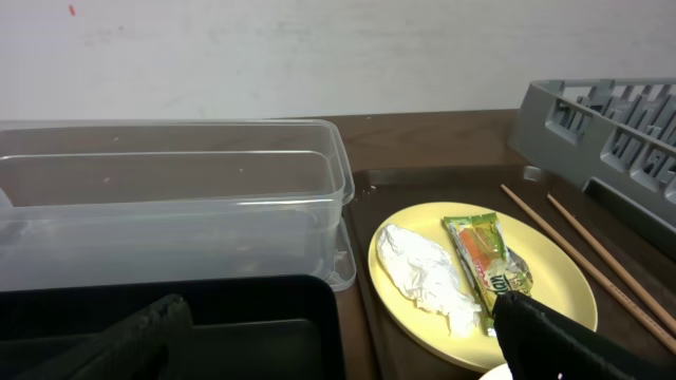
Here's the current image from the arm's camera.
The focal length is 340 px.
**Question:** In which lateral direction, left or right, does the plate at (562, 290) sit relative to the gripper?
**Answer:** Right.

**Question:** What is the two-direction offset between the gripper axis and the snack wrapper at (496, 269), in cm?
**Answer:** Right 14.1 centimetres, down 12.7 centimetres.

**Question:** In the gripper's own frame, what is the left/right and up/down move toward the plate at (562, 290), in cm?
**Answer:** Right 19.2 centimetres, down 13.5 centimetres.

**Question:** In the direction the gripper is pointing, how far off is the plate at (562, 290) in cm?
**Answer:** 15.5 centimetres.

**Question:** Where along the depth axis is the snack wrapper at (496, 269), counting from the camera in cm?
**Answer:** 30.8 centimetres.

